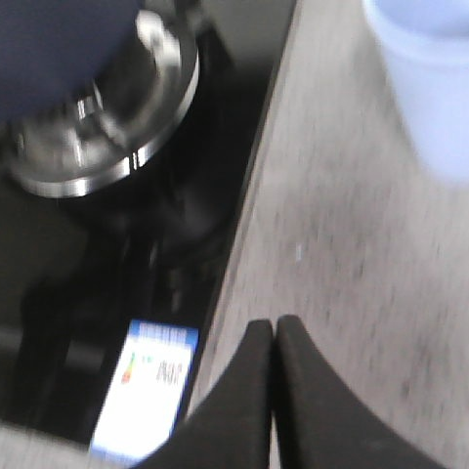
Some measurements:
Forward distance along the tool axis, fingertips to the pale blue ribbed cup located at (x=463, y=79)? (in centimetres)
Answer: 8.9 centimetres
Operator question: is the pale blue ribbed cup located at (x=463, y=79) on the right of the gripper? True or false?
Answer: True
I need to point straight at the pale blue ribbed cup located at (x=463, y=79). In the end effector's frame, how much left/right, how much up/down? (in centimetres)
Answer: Right by 7.1 centimetres and up by 5.8 centimetres
